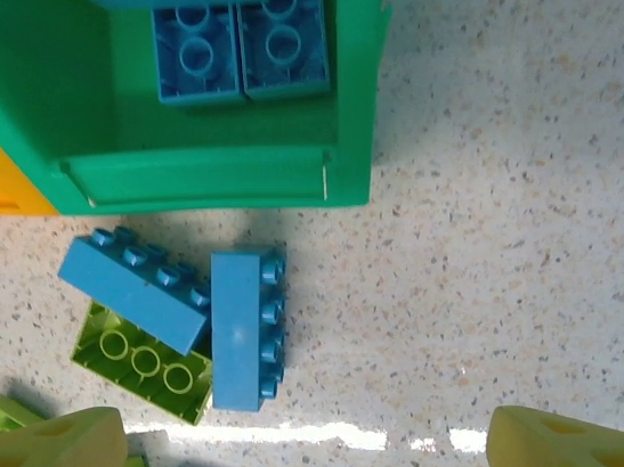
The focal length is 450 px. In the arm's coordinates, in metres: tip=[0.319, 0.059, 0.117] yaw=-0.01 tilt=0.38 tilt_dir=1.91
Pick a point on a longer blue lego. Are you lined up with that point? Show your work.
Longer blue lego: pixel (128, 276)
Spot straight below the gripper: (336, 315)
Gap right in the picture ≈ -0.080 m
Gap up in the picture ≈ 0.021 m
Picture right, in the arm's axes = (cos(yaw), sin(yaw)) = (cos(-0.01), sin(-0.01)) = (1.000, -0.010)
Picture up, in the arm's axes = (-sin(yaw), cos(yaw)) = (0.010, 1.000)
Move = gap right × picture right + gap up × picture up = -0.080 × (1.000, -0.010) + 0.021 × (0.010, 1.000) = (-0.080, 0.022) m
Target = tip + move = (0.319, 0.059) + (-0.080, 0.022) = (0.239, 0.081) m
Distance to move = √((-0.080)² + 0.022²) = 0.083 m
Lined up (within 0.02 m)? 0.083 ≥ 0.02, so no
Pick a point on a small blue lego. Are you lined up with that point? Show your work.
Small blue lego: pixel (196, 54)
Spot straight below the gripper: (336, 315)
Gap right in the picture ≈ -0.051 m
Gap up in the picture ≈ 0.106 m
Picture right, in the arm's axes = (cos(yaw), sin(yaw)) = (cos(-0.01), sin(-0.01)) = (1.000, -0.010)
Picture up, in the arm's axes = (-sin(yaw), cos(yaw)) = (0.010, 1.000)
Move = gap right × picture right + gap up × picture up = -0.051 × (1.000, -0.010) + 0.106 × (0.010, 1.000) = (-0.050, 0.107) m
Target = tip + move = (0.319, 0.059) + (-0.050, 0.107) = (0.269, 0.166) m
Distance to move = √((-0.050)² + 0.107²) = 0.118 m
Lined up (within 0.02 m)? 0.118 ≥ 0.02, so no
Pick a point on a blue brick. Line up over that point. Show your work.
Blue brick: pixel (282, 37)
Spot straight below the gripper: (336, 315)
Gap right in the picture ≈ -0.018 m
Gap up in the picture ≈ 0.111 m
Picture right, in the arm's axes = (cos(yaw), sin(yaw)) = (cos(-0.01), sin(-0.01)) = (1.000, -0.010)
Picture up, in the arm's axes = (-sin(yaw), cos(yaw)) = (0.010, 1.000)
Move = gap right × picture right + gap up × picture up = -0.018 × (1.000, -0.010) + 0.111 × (0.010, 1.000) = (-0.017, 0.111) m
Target = tip + move = (0.319, 0.059) + (-0.017, 0.111) = (0.302, 0.170) m
Distance to move = √((-0.017)² + 0.111²) = 0.112 m
Lined up already (within 0.02 m)? 0.112 ≥ 0.02, so no
